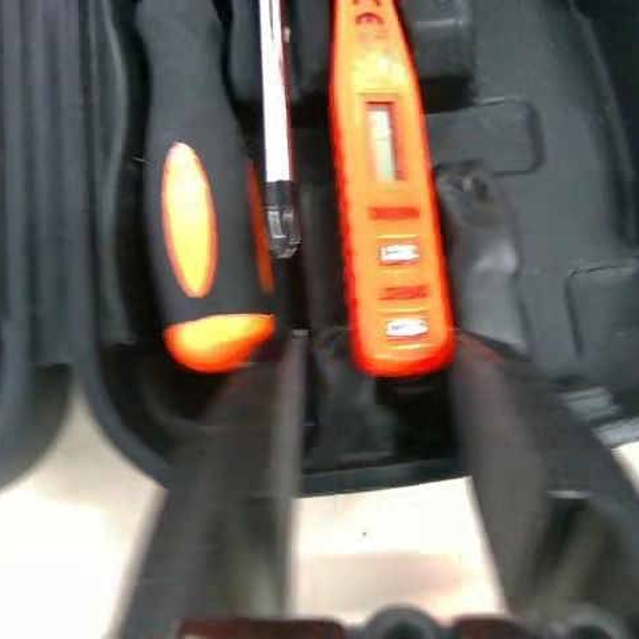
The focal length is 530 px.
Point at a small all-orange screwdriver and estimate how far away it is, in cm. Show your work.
Position in the image: (385, 200)
Edge pixels: (338, 192), (433, 181)
Size in pixels = √((433 - 338)² + (192 - 181)²) = 96 px
Physical size ≈ 1.8 cm
Depth = focal length · physical size / size in pixels = 530 · 1.8 / 96 = 9.9 cm
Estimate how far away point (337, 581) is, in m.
0.11
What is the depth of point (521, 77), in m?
0.13
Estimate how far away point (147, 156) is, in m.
0.11
